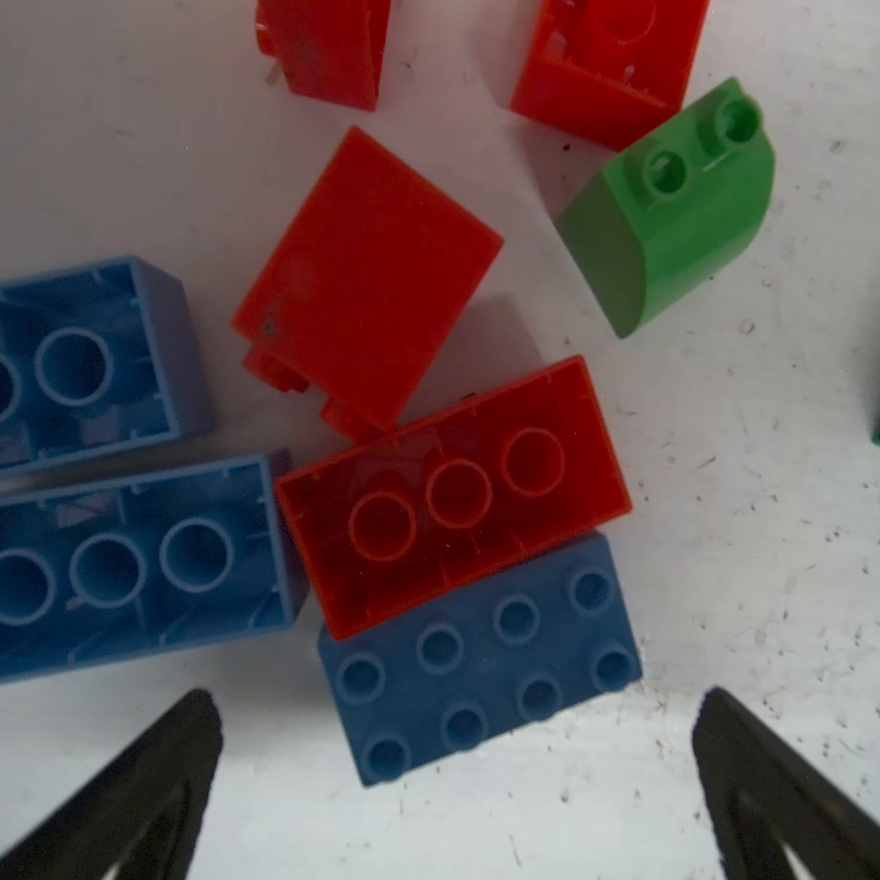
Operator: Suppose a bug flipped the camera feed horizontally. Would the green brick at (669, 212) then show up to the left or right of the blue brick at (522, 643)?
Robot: left
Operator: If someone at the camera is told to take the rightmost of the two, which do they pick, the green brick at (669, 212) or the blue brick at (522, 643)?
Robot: the green brick
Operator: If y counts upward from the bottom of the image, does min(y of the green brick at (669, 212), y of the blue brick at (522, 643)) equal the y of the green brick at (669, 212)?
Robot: no
